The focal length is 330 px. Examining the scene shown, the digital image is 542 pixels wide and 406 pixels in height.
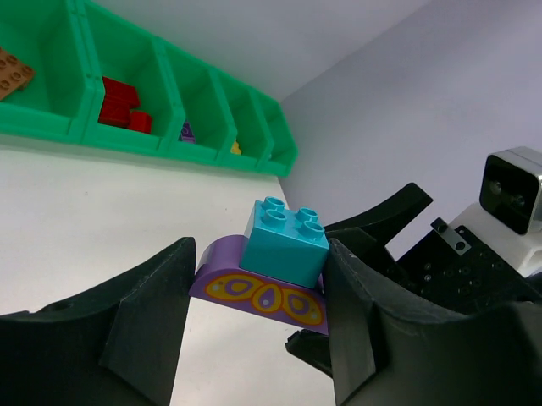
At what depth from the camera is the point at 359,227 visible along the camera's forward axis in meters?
0.231

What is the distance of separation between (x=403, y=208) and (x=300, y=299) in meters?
0.135

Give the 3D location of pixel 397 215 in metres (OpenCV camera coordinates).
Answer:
(0.091, 0.005, 0.231)

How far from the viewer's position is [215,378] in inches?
16.68

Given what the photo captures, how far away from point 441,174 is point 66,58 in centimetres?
66.0

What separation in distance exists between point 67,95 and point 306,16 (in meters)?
0.440

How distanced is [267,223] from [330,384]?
611 mm

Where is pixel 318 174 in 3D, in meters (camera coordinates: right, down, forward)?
(0.124, -0.081, 0.804)

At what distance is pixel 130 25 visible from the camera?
45.2 cm

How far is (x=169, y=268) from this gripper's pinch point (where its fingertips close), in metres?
0.047

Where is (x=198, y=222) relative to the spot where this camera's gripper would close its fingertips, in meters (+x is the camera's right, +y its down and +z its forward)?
(-0.103, 0.006, 0.370)

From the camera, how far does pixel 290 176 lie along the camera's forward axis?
0.844 meters

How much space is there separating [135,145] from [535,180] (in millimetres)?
412

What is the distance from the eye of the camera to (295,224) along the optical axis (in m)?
0.137

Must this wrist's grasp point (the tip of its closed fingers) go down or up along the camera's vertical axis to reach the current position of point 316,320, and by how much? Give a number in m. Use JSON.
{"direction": "down", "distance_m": 0.029}

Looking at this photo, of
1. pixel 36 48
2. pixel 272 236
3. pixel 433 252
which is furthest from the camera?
pixel 36 48

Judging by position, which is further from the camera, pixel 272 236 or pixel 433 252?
pixel 433 252

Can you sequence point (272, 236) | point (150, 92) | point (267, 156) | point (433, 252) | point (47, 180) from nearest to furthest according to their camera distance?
1. point (272, 236)
2. point (433, 252)
3. point (47, 180)
4. point (150, 92)
5. point (267, 156)

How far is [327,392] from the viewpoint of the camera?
603mm

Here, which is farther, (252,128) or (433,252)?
(252,128)

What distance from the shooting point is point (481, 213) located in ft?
0.708

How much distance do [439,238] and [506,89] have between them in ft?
1.838

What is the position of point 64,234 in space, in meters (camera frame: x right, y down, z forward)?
(-0.214, 0.028, 0.346)

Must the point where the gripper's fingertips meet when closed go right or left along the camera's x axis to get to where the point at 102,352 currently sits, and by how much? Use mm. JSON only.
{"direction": "left", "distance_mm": 29}

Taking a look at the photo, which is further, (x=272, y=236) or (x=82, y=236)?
(x=82, y=236)

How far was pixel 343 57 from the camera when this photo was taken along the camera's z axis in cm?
76.8

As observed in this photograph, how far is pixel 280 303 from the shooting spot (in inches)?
5.18
